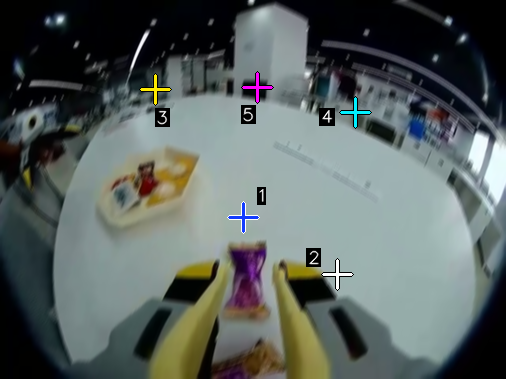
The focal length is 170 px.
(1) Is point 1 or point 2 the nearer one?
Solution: point 2
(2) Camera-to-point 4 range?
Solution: 70.7 inches
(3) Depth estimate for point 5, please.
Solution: 96.5 inches
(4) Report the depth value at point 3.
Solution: 185.5 inches
